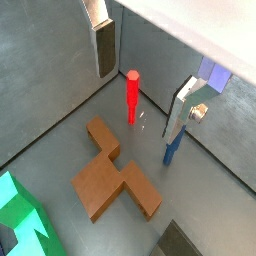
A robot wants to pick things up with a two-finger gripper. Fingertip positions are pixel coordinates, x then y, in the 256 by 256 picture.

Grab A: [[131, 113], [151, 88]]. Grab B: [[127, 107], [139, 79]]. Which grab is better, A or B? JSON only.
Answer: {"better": "B", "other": "slips"}

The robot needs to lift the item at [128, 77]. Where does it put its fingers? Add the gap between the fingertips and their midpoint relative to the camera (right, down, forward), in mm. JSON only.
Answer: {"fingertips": [[121, 91], [143, 92]], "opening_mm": 43, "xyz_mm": [15, -54, 305]}

